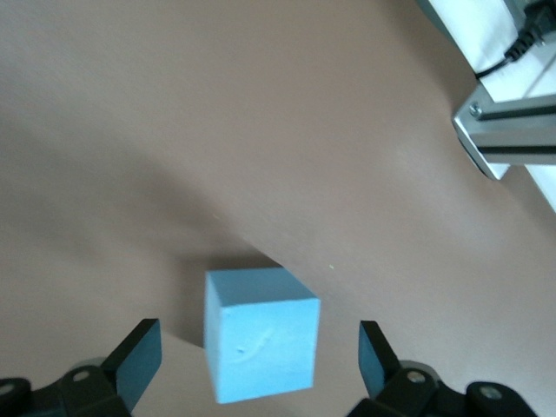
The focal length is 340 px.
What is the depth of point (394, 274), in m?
0.295
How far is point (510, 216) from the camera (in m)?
0.333
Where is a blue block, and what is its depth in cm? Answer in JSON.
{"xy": [261, 313], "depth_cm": 19.2}
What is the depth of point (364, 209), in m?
0.273
